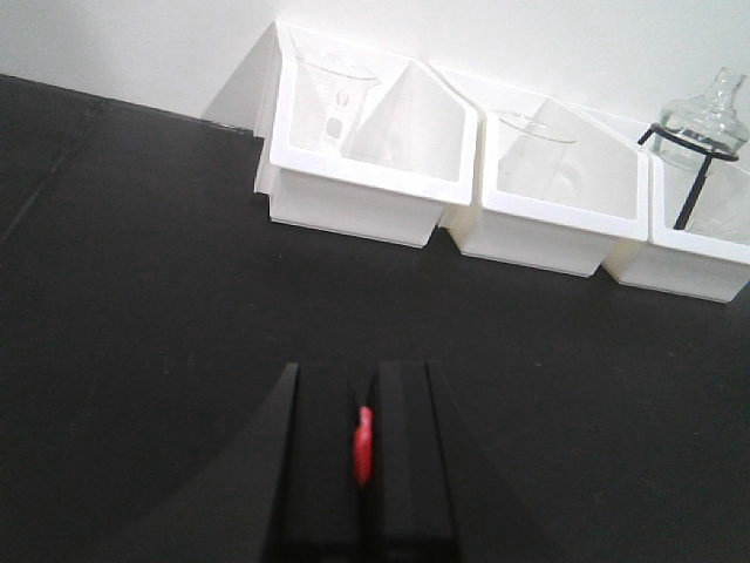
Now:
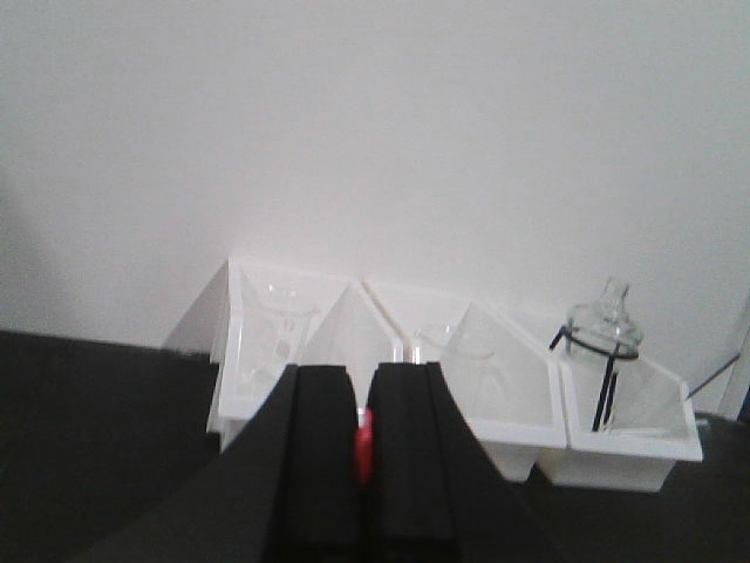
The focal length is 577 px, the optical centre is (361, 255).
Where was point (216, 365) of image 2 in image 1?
[261, 136]
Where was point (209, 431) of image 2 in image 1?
[256, 191]
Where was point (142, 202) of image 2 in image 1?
out of view
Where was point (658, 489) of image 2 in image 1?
[730, 299]
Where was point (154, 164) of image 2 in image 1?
out of view
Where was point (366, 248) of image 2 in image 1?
[434, 18]
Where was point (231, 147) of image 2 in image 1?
out of view
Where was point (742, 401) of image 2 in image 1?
out of view
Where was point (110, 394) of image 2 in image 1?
[149, 149]
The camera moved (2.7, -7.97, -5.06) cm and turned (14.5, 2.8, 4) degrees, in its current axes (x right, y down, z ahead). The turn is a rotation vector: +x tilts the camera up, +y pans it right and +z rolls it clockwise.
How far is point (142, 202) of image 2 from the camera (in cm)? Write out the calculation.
In image 1: out of view, so can't triangulate
Depth by eye: about 61.1 cm
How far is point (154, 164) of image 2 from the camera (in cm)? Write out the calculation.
In image 1: out of view, so can't triangulate
Depth by eye: about 60.4 cm
